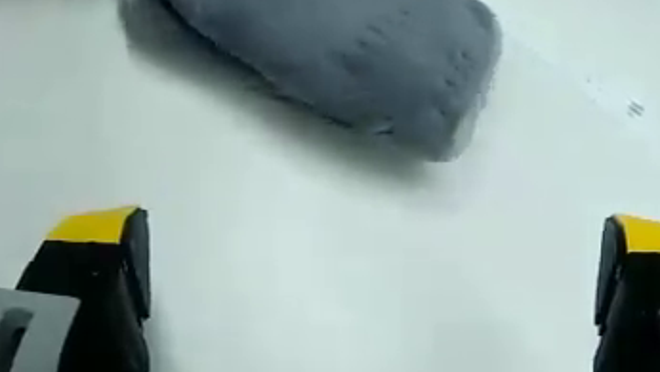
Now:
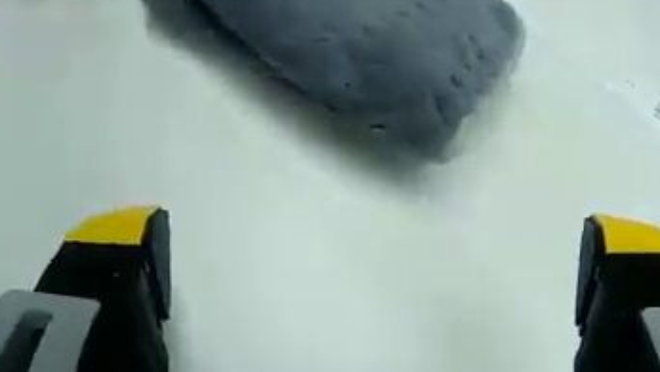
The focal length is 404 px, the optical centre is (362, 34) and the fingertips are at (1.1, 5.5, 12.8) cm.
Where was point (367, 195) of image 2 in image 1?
[355, 200]
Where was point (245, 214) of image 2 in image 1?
[228, 218]
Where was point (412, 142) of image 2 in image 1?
[406, 148]
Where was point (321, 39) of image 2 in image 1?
[299, 47]
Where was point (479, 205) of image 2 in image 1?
[472, 208]
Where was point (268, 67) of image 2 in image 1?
[259, 79]
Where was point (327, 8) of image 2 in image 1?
[302, 16]
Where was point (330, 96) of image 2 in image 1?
[324, 105]
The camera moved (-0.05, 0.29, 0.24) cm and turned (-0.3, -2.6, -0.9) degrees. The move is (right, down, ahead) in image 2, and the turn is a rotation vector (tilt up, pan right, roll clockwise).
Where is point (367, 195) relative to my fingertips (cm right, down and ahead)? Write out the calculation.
Same point in image 1: (355, 200)
Lens distortion: small
With the camera's turn undone = (355, 200) rotated by (0.3, 2.6, 0.9) degrees = (371, 198)
Parallax in x = 371 − 367 = 4 px, too small to triangulate
Depth ≈ 17.6 cm
Right of the camera ≈ 0.2 cm
Down from the camera ≈ 7.4 cm
From the fingertips = (right, down, depth) − fingertips = (0.2, 7.4, 17.6) − (1.1, 5.5, 12.8) = (-0.9, 1.9, 4.8) cm
Would the fingertips close on that exact spot? no
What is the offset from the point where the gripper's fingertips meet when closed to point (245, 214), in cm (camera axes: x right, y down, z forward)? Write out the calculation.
Same point in image 1: (228, 218)
Lens distortion: too large to triangulate
Depth ≈ 15.6 cm
Right of the camera ≈ -5.0 cm
Down from the camera ≈ 7.7 cm
From the fingertips = (right, down, depth) − fingertips = (-5.0, 7.7, 15.6) − (1.1, 5.5, 12.8) = (-6.1, 2.2, 2.8) cm
Would the fingertips close on that exact spot? no
